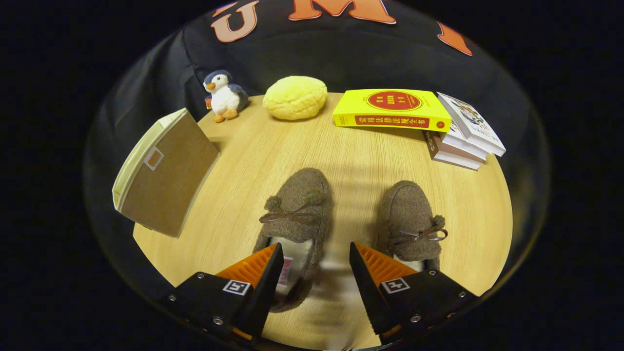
The distance from the camera to the yellow book @ (392, 108) is 10.9 inches.
Of the point at (335, 283) and the light wooden table @ (351, 161), the more distant from the viewpoint is the light wooden table @ (351, 161).
From where the picture was taken, the point at (419, 203) is about 6.7 inches away.
Of the two, the toy penguin @ (224, 95) and the yellow bun-shaped cushion @ (295, 98), the one nearest the camera is the yellow bun-shaped cushion.
Looking through the camera, the point at (410, 223) is about 6.2 inches away.
The distance from the camera to the point at (381, 172) is 10.7 inches.
